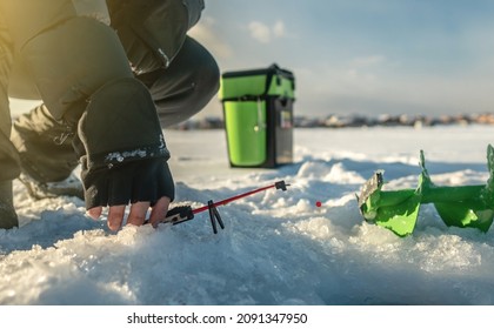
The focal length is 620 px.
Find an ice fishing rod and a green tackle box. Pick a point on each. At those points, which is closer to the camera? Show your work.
Ice fishing rod: at (212, 208), depth ≈ 78.4 cm
Green tackle box: at (259, 116), depth ≈ 262.2 cm
Depths: 78.4 < 262.2
Closer to the camera: ice fishing rod
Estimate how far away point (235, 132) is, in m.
2.674
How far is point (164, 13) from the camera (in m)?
1.265
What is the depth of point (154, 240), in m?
0.719
